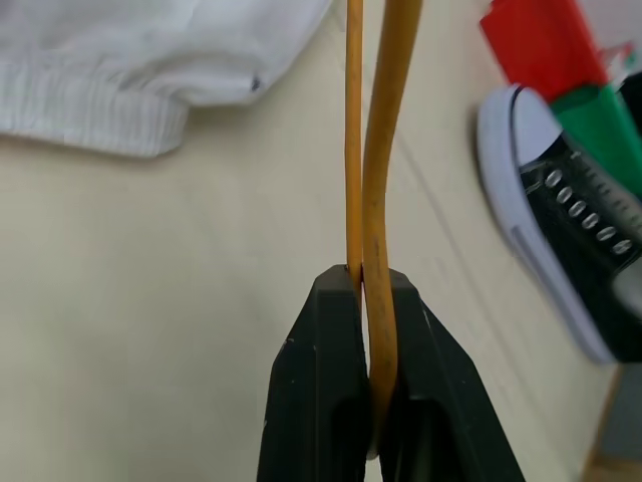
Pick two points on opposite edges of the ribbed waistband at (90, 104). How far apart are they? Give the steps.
Real size ~ 2.6 cm
Opposite edges: (83, 146), (95, 79)
Apparent size = sqrt((95 - 83)**2 + (146 - 79)**2) = 68 px
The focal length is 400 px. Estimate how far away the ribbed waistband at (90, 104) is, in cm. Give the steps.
Depth = focal length * real size / apparent size = 400 * 2.6 / 68 = 15.3 cm
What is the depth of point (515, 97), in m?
0.305
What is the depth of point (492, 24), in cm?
37.6
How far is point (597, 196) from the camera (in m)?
0.317
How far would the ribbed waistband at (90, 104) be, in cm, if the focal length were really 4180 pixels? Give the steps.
Depth = focal length * real size / apparent size = 4180 * 2.6 / 68 = 159.8 cm
